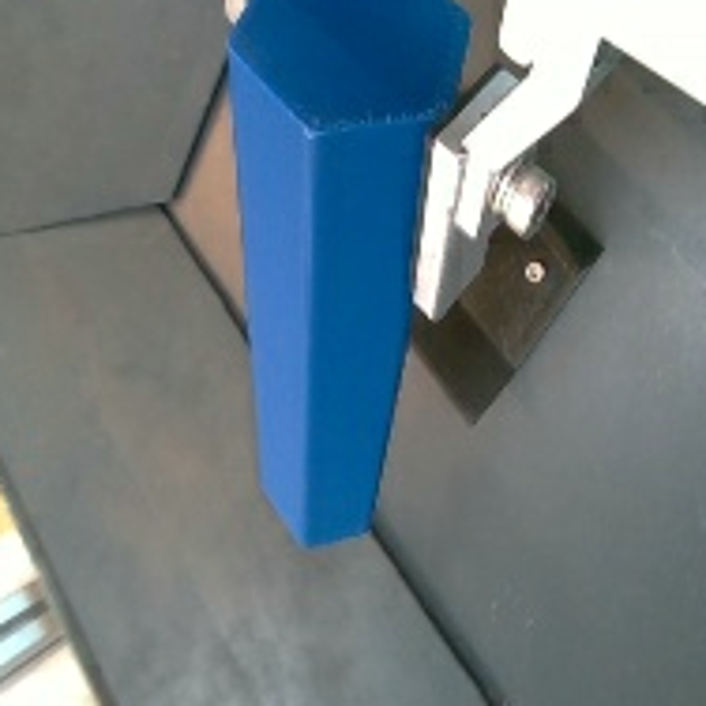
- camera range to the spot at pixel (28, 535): 45.1 centimetres
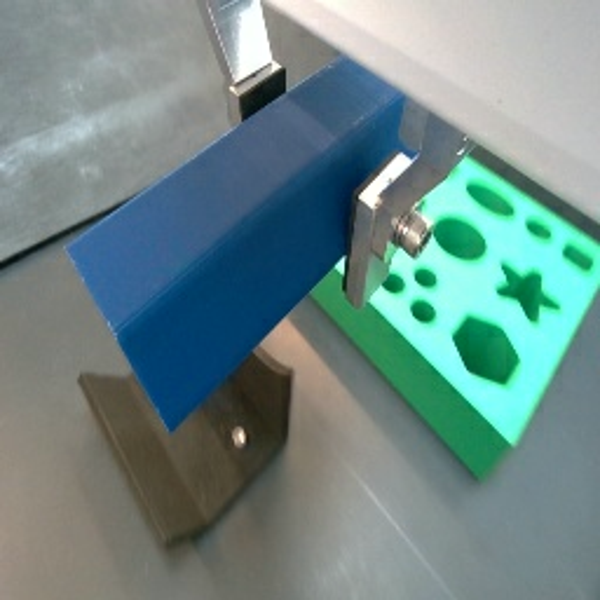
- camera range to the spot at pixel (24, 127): 37.5 centimetres
